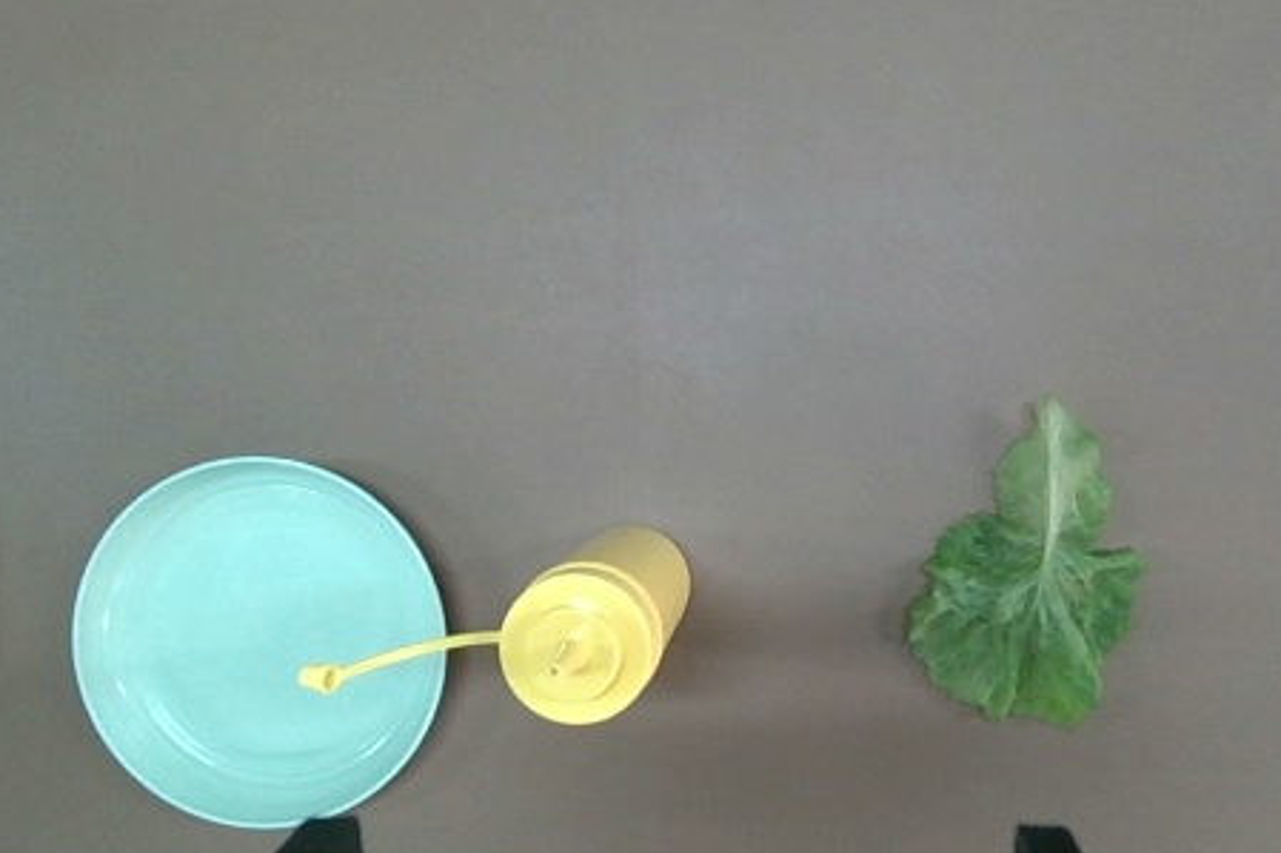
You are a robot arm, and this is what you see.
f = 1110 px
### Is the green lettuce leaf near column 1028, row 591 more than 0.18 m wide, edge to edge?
no

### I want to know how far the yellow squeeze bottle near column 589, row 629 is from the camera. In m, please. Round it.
0.43

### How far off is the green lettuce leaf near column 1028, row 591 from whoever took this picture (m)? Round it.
0.58

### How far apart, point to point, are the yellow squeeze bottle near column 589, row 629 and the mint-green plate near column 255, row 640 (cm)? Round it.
27

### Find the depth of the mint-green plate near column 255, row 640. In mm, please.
596

